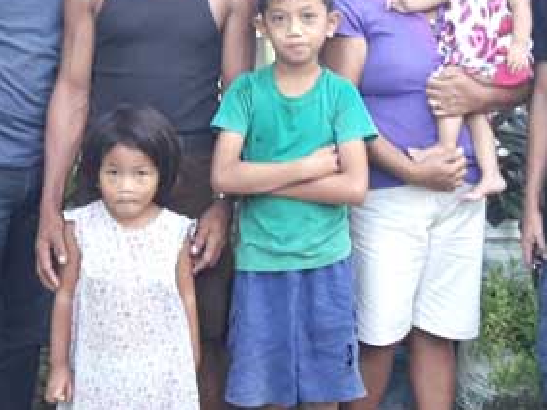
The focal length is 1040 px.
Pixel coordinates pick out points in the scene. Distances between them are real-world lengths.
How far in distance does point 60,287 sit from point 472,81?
4.22 feet

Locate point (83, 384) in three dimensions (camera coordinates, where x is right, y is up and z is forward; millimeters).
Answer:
(-510, -481, 2885)

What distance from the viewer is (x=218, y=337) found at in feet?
10.2

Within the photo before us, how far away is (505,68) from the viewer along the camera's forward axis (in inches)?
117

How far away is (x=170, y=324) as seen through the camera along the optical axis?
285cm

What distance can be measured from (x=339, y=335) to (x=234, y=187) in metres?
0.51

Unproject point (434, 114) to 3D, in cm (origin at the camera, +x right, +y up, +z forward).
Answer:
(46, 26, 296)

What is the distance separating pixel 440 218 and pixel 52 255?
1112mm

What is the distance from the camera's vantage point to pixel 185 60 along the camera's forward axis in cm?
288

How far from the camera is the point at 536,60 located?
2.99 metres

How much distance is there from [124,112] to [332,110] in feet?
1.82

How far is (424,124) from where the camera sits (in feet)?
9.74

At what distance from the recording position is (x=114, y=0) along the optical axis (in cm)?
285

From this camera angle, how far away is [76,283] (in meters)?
2.91

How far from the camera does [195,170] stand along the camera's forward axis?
2949 mm

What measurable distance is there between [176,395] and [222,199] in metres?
0.56

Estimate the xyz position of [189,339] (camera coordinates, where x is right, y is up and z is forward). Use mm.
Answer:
(-226, -365, 2884)

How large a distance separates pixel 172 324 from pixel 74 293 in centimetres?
29
